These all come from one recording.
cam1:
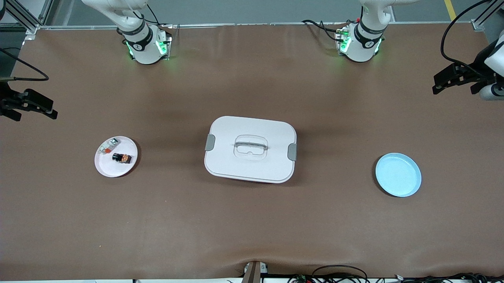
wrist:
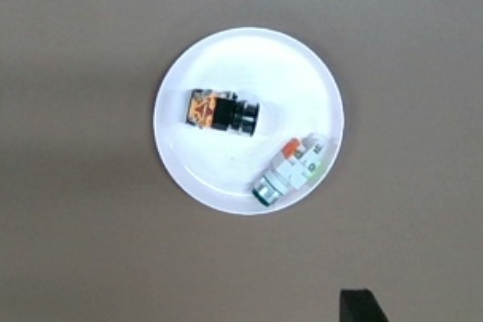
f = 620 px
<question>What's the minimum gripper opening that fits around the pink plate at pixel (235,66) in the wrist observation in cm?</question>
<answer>Approx. 18.7 cm.</answer>
